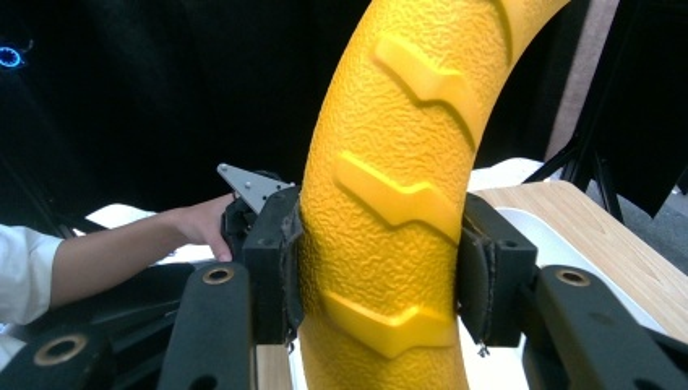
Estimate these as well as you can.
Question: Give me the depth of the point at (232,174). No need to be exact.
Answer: Somewhere near 0.35m.

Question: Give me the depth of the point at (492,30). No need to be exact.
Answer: Somewhere near 0.07m.

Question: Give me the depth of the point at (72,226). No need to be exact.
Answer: Somewhere near 1.33m.

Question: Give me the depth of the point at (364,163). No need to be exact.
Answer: Somewhere near 0.07m.

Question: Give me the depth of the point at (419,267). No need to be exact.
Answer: Somewhere near 0.08m.

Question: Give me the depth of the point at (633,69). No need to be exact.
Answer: Somewhere near 1.12m.

